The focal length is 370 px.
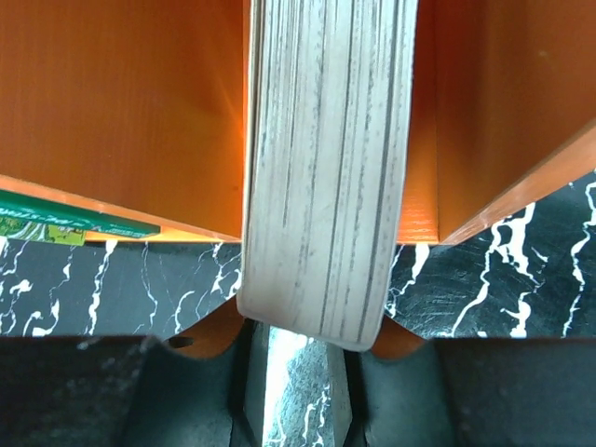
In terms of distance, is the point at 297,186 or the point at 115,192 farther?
the point at 115,192

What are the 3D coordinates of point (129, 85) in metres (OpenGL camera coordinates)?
(-0.073, 0.060, -0.153)

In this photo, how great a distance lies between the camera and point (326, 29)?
0.06 m

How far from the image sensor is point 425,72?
24.7 centimetres

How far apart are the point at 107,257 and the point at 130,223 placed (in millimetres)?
78

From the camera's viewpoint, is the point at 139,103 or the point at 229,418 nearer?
the point at 229,418

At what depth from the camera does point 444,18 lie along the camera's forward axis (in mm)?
213

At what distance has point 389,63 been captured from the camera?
2.39 inches

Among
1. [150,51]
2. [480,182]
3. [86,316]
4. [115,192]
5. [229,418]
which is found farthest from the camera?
[86,316]

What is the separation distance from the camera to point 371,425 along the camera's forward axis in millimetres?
63

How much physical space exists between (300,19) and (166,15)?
154 millimetres

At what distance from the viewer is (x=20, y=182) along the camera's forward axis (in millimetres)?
111

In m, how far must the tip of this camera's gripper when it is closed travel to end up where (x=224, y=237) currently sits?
0.12

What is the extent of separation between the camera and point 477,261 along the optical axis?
0.23 m

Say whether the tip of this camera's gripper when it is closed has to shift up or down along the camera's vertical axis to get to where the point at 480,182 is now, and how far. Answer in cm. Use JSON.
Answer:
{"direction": "up", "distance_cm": 3.5}

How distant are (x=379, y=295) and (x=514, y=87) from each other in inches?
2.68

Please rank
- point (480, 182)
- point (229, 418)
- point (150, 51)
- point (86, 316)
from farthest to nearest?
point (86, 316)
point (150, 51)
point (480, 182)
point (229, 418)

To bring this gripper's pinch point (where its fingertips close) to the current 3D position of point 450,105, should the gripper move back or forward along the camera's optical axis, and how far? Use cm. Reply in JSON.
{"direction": "forward", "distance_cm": 4.2}

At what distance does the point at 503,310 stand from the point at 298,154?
0.710 ft

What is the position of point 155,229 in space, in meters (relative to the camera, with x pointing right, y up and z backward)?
(-0.110, -0.002, -0.273)

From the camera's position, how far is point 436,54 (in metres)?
0.24

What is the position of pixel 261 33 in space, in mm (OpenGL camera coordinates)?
(-7, 35, -65)

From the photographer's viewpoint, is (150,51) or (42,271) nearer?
(150,51)

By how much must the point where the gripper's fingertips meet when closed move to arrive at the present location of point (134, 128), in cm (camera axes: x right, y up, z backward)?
(-7.1, 6.2, -0.8)

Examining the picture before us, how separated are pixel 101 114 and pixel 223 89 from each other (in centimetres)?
11.7

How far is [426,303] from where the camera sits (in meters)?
0.24
